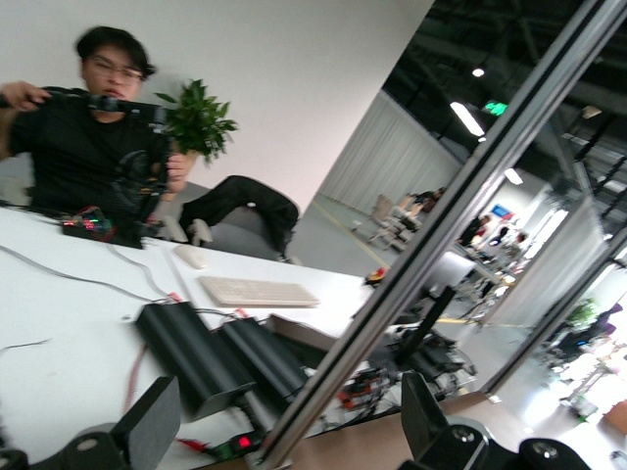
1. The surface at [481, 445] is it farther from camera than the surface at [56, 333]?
No.
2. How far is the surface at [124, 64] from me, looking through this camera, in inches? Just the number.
44.2
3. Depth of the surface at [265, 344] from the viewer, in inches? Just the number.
30.9
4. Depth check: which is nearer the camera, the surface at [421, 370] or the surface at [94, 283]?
surface at [94, 283]
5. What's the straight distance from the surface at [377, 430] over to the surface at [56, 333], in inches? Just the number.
28.0
